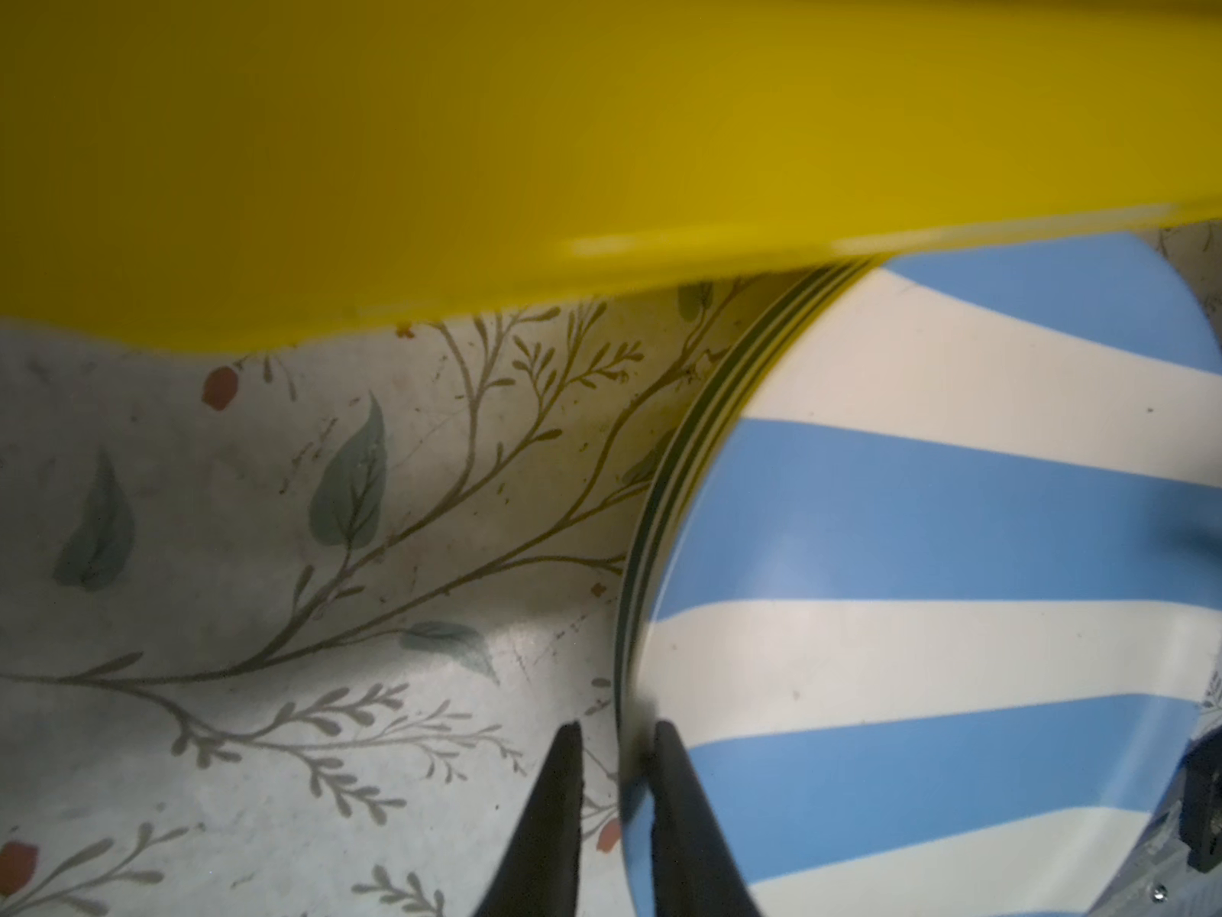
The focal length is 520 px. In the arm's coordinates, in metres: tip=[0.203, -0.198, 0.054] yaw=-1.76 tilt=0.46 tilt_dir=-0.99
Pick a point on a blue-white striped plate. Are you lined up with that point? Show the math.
Blue-white striped plate: pixel (929, 587)
Going straight down, the gripper lands at: (550, 640)
Offset right in the picture ~ 0.082 m
Offset up in the picture ~ 0.018 m
Picture right, in the arm's axes = (cos(yaw), sin(yaw)) = (cos(-1.76), sin(-1.76)) = (-0.188, -0.982)
Picture up, in the arm's axes = (-sin(yaw), cos(yaw)) = (0.982, -0.188)
Move = offset right * picture right + offset up * picture up = 0.082 * (-0.188, -0.982) + 0.018 * (0.982, -0.188) = (0.002, -0.084) m
Goal = tip + move = (0.203, -0.198) + (0.002, -0.084) = (0.205, -0.282) m
Distance to move = sqrt(0.002**2 + (-0.084)**2) = 0.084 m
Lined up (within 0.02 m)? 0.084 >= 0.02, so no
